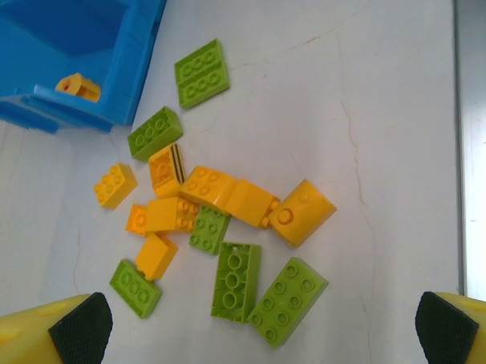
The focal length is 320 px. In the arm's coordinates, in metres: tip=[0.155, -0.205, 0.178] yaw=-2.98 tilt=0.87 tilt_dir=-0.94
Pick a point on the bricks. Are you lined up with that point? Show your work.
Bricks: at (233, 281)
Where the gripper would land if lowered straight down: (367, 296)
Error right in the picture: about -0.105 m
Error up in the picture: about 0.012 m
Picture right, in the arm's axes = (cos(yaw), sin(yaw)) = (cos(-2.98), sin(-2.98)) = (-0.987, -0.161)
Picture up, in the arm's axes = (-sin(yaw), cos(yaw)) = (0.161, -0.987)
Move = error right * picture right + error up * picture up = -0.105 * (-0.987, -0.161) + 0.012 * (0.161, -0.987) = (0.106, 0.005) m
Target = tip + move = (0.155, -0.205) + (0.106, 0.005) = (0.261, -0.200) m
Distance to move = sqrt(0.106^2 + 0.005^2) = 0.106 m
Lined up (within 0.02 m)? 0.106 >= 0.02, so no
